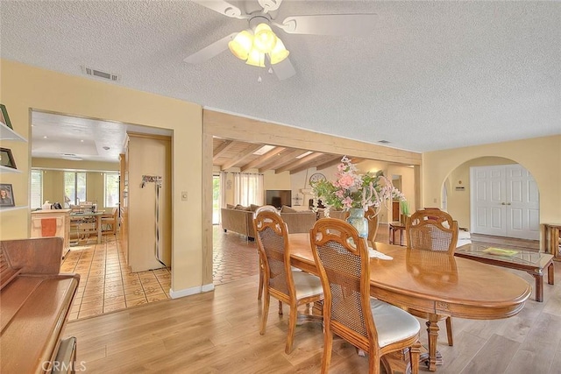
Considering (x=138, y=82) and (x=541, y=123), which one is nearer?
(x=138, y=82)

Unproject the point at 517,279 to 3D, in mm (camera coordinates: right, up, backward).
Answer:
(1329, -521, -1362)

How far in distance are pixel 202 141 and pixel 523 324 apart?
382 cm

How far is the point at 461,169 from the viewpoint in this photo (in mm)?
7320

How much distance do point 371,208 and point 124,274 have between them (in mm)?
3635

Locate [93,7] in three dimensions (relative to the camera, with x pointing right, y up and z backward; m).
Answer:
(-1.11, 1.07, -1.45)

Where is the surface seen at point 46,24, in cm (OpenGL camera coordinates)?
(-154, 107, -160)

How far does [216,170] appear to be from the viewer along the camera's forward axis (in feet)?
30.0

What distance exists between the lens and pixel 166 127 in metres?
2.82

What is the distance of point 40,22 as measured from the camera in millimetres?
1572

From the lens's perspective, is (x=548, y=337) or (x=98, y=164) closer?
(x=548, y=337)

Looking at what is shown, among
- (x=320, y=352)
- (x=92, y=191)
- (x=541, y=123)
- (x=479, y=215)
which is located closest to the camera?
(x=320, y=352)

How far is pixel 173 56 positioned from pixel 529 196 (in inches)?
327

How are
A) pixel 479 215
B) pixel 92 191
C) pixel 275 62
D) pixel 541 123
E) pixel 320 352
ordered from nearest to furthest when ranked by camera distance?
pixel 275 62, pixel 320 352, pixel 541 123, pixel 479 215, pixel 92 191

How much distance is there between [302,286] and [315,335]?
48 cm

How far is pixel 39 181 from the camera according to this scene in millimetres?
7516

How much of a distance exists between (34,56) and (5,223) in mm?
1387

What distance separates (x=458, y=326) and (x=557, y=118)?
360 centimetres

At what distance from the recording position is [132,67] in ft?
7.11

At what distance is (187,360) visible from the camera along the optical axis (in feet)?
5.85

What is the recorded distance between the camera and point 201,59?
1.68 meters

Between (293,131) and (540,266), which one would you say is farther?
(293,131)

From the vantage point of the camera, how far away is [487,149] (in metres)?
5.41
